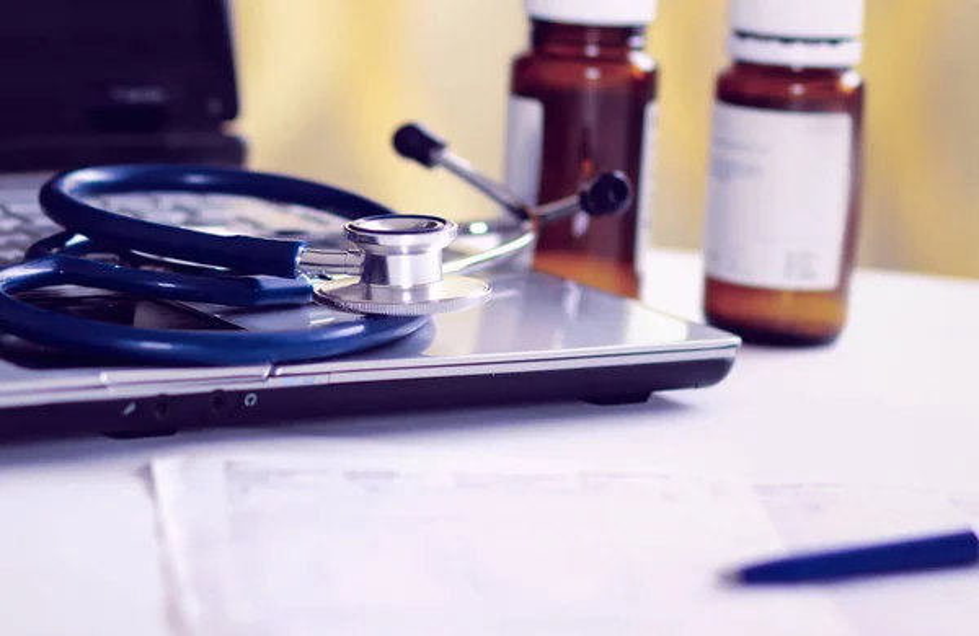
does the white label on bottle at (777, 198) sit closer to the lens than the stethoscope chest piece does no
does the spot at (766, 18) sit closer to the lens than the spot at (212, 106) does yes
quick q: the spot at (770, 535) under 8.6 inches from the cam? no
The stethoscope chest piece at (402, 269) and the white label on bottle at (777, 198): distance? around 6.7 inches
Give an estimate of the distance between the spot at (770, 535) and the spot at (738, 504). around 0.7 inches
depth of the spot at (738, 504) around 20.1 inches
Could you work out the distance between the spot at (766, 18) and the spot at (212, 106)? around 10.8 inches
